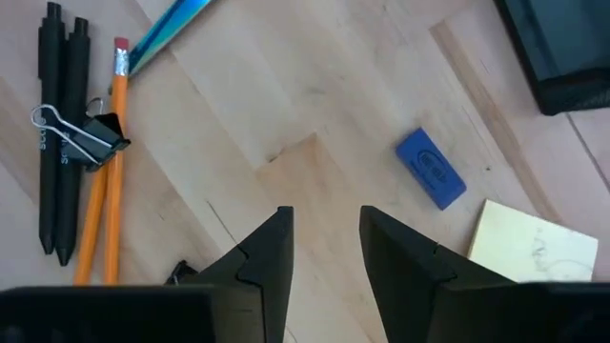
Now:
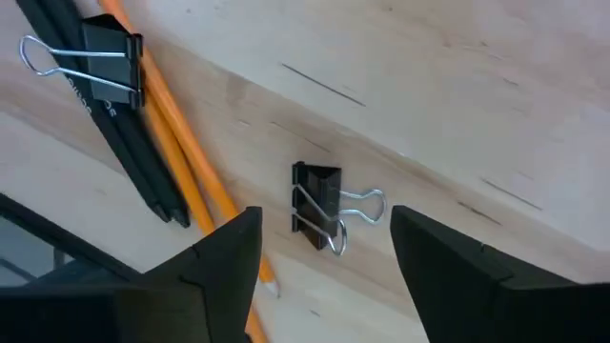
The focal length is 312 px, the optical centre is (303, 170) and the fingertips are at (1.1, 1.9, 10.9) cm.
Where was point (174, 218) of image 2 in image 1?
[56, 253]
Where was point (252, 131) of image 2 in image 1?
[163, 225]
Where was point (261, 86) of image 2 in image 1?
[185, 203]
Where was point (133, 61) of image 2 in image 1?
[113, 153]
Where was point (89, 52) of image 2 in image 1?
[83, 131]
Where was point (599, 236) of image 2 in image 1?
out of view
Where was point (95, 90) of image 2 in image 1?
[64, 148]
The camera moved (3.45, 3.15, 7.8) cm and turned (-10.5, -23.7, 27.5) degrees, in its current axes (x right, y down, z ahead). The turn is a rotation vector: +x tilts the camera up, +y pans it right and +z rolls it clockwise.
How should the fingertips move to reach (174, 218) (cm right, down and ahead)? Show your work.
In image 1: (56, 253)
Lens distortion: small
Without the rotation = (56, 253) rotated by (10.5, 23.7, -27.5) degrees = (261, 242)
Disparity in x = 261 - 174 = 87 px
Pixels from centre = 261 - 303 = -42 px
Depth = (focal length · move right - pixels from centre · move ahead) / disparity = (312 · 3.45 - (-42) · 7.8) / 87 = (1076.4 - (-327.6)) / 87 = 1404 / 87 = 16.1 cm
Right of the camera = (x - centre x) · depth / focal length = (174 - 303) · 16.1 / 312 = -6.7 cm
Down from the camera = (y - centre y) · depth / focal length = (218 - 170) · 16.1 / 312 = 2.5 cm
From the fingertips = (right, down, depth) - fingertips = (-6.7, 2.5, 16.1) - (1.1, 1.9, 10.9) = (-7.8, 0.6, 5.2) cm
Between the fingers? no
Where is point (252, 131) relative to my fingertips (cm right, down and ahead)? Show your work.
In image 1: (163, 225)
Lens distortion: small
Without the rotation = (163, 225) rotated by (10.5, 23.7, -27.5) degrees = (321, 190)
Disparity in x = 321 - 252 = 69 px
Pixels from centre = 321 - 303 = 18 px
Depth = (focal length · move right - pixels from centre · move ahead) / disparity = (312 · 3.45 - 18 · 7.8) / 69 = (1076.4 - 140.4) / 69 = 936 / 69 = 13.6 cm
Right of the camera = (x - centre x) · depth / focal length = (252 - 303) · 13.6 / 312 = -2.2 cm
Down from the camera = (y - centre y) · depth / focal length = (131 - 170) · 13.6 / 312 = -1.7 cm
From the fingertips = (right, down, depth) - fingertips = (-2.2, -1.7, 13.6) - (1.1, 1.9, 10.9) = (-3.3, -3.6, 2.7) cm
Between the fingers? no
